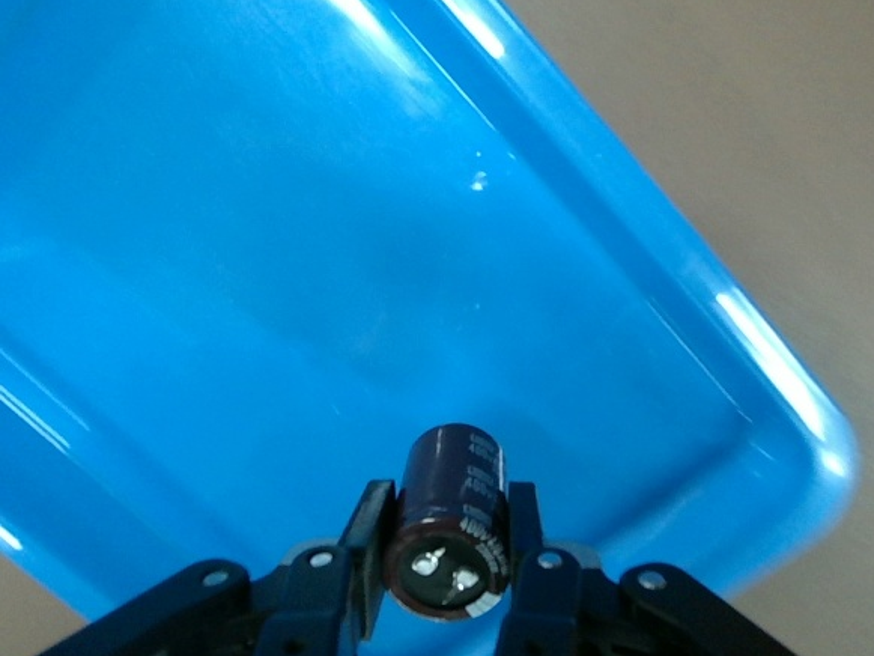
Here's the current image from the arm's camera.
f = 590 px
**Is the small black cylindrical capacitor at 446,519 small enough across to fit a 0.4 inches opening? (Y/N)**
N

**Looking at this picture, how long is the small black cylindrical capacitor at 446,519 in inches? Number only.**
2

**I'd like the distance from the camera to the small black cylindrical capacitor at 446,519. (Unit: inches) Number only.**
5

